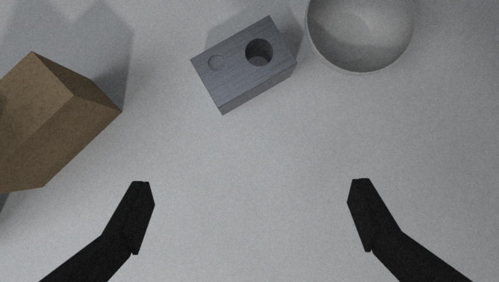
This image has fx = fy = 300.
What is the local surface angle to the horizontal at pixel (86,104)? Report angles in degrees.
approx. 90 deg
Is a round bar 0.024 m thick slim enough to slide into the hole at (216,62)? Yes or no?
no
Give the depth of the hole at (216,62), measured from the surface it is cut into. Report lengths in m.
approx. 0.003 m
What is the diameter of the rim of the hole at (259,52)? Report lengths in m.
approx. 0.023 m
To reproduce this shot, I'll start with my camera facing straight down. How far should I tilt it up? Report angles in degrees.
approx. 3 deg
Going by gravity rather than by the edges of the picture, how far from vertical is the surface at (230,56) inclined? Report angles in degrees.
approx. 90 deg
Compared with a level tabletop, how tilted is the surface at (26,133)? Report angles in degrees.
approx. 0 deg
